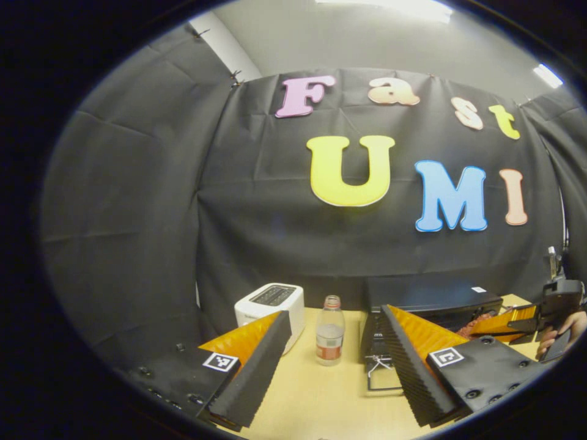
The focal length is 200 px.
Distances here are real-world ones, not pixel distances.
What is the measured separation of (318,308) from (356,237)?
1.222 feet

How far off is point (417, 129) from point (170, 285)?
1295 millimetres

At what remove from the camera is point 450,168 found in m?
0.616

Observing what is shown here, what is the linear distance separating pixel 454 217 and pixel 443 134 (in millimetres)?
459

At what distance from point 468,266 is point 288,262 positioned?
30.42 inches

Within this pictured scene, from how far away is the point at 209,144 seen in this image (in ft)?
2.857

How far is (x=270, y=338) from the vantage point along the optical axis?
9.8 cm

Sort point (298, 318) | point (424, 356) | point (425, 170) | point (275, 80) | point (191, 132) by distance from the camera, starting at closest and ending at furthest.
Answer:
point (424, 356) < point (298, 318) < point (425, 170) < point (191, 132) < point (275, 80)

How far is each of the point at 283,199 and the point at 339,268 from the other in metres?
0.378

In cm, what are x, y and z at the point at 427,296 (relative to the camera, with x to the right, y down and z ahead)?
(32.1, 21.8, 36.4)

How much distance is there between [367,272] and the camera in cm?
68.3

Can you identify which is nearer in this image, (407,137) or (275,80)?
(407,137)

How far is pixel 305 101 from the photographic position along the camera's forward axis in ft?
2.664

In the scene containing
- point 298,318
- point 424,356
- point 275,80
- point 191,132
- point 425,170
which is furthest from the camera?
point 275,80

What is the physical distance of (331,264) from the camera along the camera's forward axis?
2.366ft

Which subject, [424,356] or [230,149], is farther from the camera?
[230,149]

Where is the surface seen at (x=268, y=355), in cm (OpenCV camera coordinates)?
(-1.9, 8.7, 8.7)

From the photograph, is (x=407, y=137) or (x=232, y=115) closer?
(x=407, y=137)

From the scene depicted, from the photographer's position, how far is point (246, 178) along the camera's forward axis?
2.708 ft

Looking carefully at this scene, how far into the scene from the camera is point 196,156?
79.3cm

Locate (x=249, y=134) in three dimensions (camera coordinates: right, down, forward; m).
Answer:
(-0.231, -0.468, 0.854)

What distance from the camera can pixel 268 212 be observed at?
0.790m

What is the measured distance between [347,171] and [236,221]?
1.696 ft
